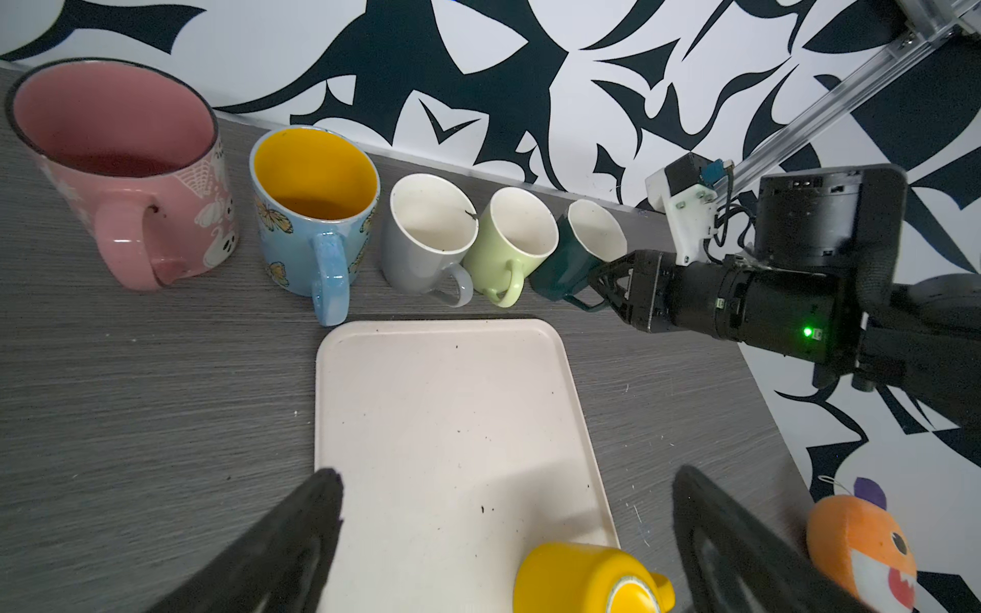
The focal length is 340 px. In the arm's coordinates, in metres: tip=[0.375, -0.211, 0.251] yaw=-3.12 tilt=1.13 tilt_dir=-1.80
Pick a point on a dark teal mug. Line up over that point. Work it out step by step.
Dark teal mug: at (577, 250)
Going straight down, the gripper lands at: (360, 525)
Gap right in the image ~ 0.157 m
Gap up in the image ~ 0.238 m
Image right, in the arm's axes = (cos(yaw), sin(yaw)) = (cos(-3.12), sin(-3.12)) = (-1.000, -0.022)
Image up, in the arm's axes = (-sin(yaw), cos(yaw)) = (0.022, -1.000)
Move = gap right * image right + gap up * image up = 0.157 * (-1.000, -0.022) + 0.238 * (0.022, -1.000) = (-0.152, -0.241) m
Target = tip + move = (0.375, -0.211) + (-0.152, -0.241) = (0.223, -0.452) m
Distance to move = sqrt((-0.152)**2 + (-0.241)**2) = 0.285 m
Lined up before the move (within 0.02 m)? 0.285 >= 0.02, so no
